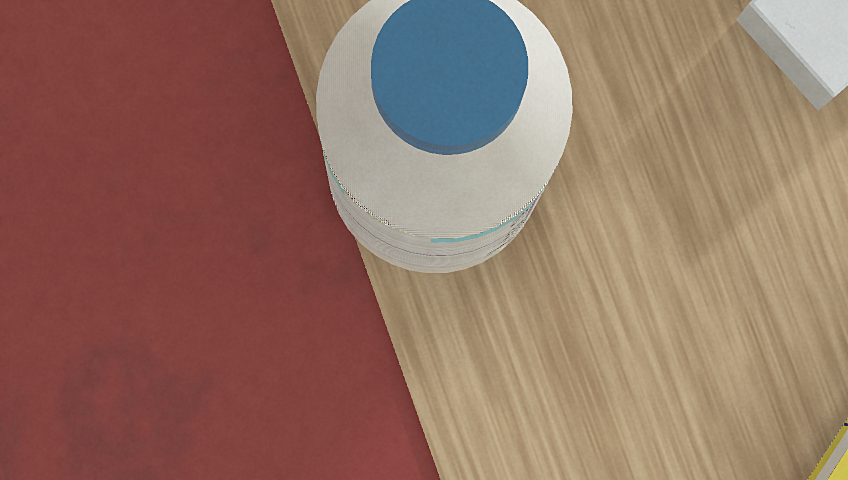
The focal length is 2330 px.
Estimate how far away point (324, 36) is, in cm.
58.6
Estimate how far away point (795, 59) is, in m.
0.569
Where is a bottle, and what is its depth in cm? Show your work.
Location: (441, 127)
Edges: (320, 136), (567, 136)
Size in pixels = 567 - 320 = 247 px
Actual size ≈ 5.1 cm
Depth = focal length · actual size / size in pixels = 2330 · 5.1 / 247 = 48.1 cm
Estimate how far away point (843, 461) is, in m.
0.550
